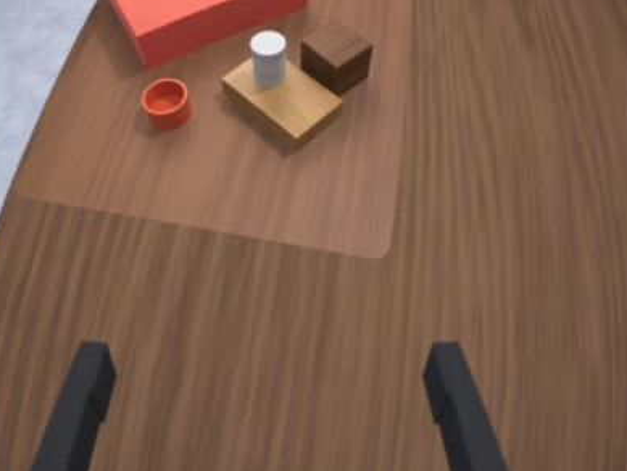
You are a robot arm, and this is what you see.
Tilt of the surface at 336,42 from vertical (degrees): 90
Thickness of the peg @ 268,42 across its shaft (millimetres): 24
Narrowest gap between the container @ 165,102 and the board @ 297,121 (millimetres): 27
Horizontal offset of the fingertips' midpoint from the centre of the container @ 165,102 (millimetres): 235
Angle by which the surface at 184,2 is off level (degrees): 0
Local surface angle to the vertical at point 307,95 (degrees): 90
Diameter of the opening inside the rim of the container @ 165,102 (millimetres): 30
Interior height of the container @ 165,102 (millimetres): 17
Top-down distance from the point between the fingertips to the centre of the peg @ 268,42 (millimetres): 238
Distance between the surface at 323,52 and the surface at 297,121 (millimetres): 55
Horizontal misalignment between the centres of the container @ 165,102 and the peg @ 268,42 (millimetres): 79
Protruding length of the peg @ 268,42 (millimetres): 34
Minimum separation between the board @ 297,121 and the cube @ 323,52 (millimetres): 6
